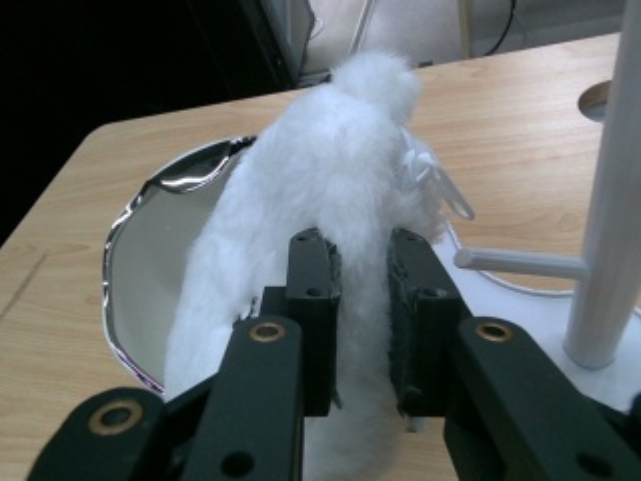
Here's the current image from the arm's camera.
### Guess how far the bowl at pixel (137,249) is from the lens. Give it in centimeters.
22.0 cm.

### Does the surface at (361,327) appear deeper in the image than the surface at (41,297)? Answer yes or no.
No.

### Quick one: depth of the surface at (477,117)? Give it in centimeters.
33.1 cm.

